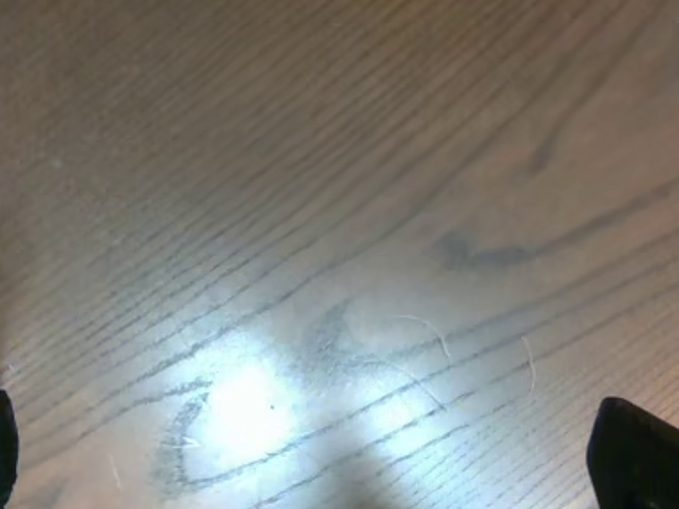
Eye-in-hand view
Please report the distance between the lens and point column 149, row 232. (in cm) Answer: 23.7 centimetres
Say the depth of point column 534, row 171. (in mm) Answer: 256 millimetres
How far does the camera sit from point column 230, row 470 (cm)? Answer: 27.9 centimetres
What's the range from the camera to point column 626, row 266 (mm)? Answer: 277 millimetres
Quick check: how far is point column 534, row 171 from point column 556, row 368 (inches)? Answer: 3.9 inches
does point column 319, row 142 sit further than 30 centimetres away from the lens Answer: no
